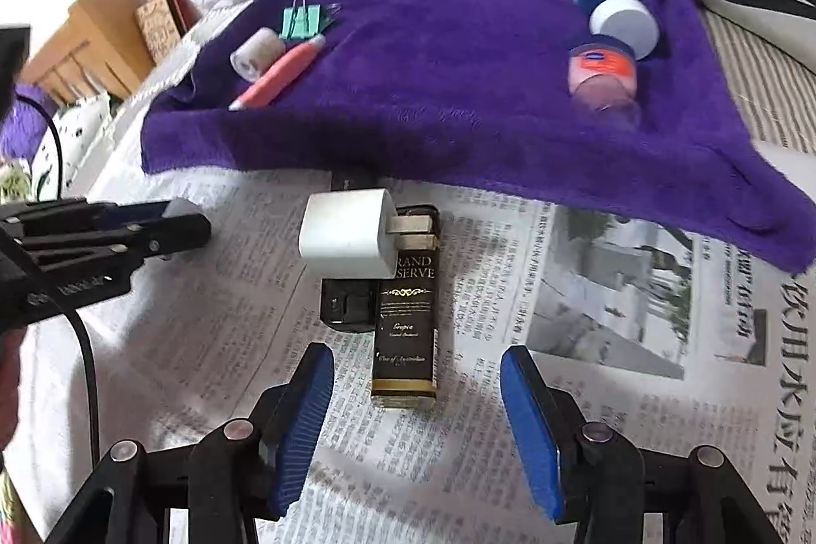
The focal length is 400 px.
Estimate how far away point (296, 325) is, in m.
0.159
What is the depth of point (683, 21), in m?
0.153
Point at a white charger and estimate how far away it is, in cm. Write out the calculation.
Location: (347, 235)
Opposite edges: (300, 233), (431, 233)
Size in pixels = 431 - 300 = 131 px
True size ~ 4.5 cm
Distance from the camera = focal length * true size / size in pixels = 400 * 4.5 / 131 = 13.7 cm
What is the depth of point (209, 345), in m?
0.163
